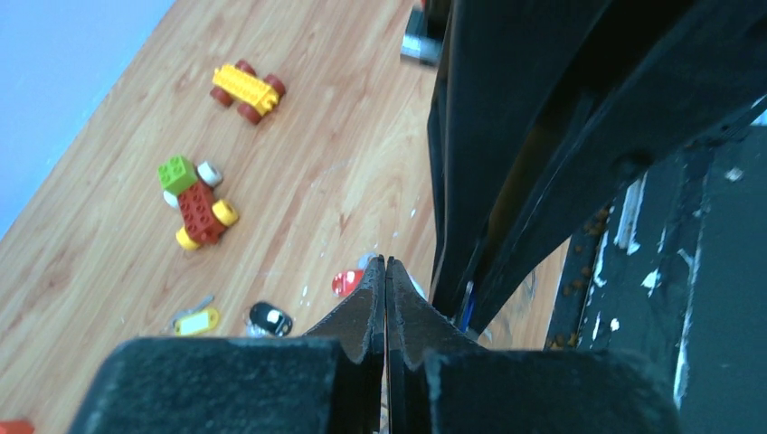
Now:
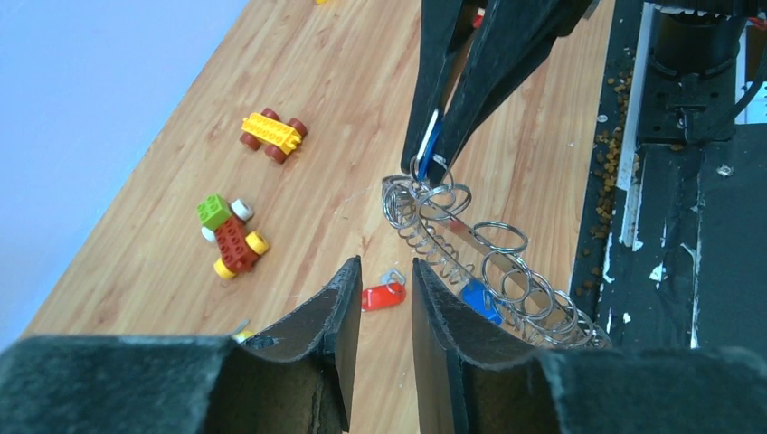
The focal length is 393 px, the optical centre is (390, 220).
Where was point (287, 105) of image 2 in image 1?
[264, 58]
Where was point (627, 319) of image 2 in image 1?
[615, 327]
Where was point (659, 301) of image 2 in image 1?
[650, 310]
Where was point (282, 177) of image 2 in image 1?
[256, 140]
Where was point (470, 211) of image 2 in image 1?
hidden
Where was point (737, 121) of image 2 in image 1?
[753, 123]
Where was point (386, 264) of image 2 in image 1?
[364, 246]
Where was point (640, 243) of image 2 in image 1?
[636, 246]
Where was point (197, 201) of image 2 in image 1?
[160, 160]
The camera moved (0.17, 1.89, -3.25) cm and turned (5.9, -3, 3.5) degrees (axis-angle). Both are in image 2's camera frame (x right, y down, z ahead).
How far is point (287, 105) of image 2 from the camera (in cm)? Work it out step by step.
Match in image 1: (264, 58)
Lens distortion: small
Corrected for the turn = (264, 58) rotated by (-5.9, 3, -3.5) degrees = (282, 112)
Parallax in y = 112 - 105 = 7 px, too small to triangulate
Estimated depth ≈ 59.2 cm
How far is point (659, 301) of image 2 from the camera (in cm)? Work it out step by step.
Match in image 1: (650, 310)
Lens distortion: small
Corrected for the turn = (650, 310) rotated by (-5.9, 3, -3.5) degrees = (695, 340)
Parallax in y = 340 - 301 = 39 px
Pixels from centre = 340 - 220 = 120 px
Depth = (focal length · move down - pixels from centre · move ahead) / parallax = (393 · 1.89 - 120 · (-3.25)) / 39 = (742.77 - (-390)) / 39 = 1132.77 / 39 = 29.0 cm
